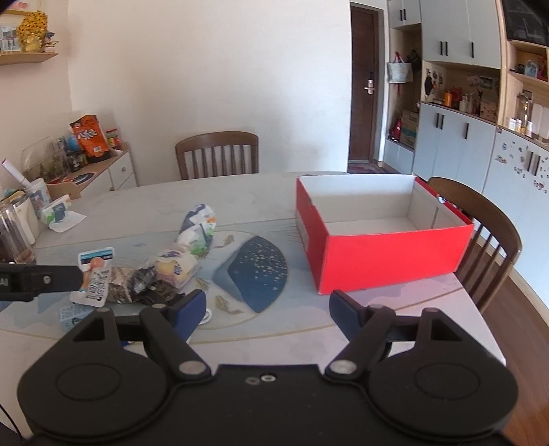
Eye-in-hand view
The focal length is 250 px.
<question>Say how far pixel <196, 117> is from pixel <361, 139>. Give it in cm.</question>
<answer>Straight line: 246.8 cm.</answer>
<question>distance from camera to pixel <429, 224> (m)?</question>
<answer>Roughly 0.455 m.</answer>
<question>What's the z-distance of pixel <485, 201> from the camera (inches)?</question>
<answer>It's about 22.4 in away.</answer>
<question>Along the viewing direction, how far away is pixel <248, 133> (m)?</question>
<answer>Its depth is about 1.263 m.</answer>
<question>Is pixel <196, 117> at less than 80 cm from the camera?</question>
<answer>No</answer>
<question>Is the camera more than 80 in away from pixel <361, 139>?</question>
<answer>Yes</answer>
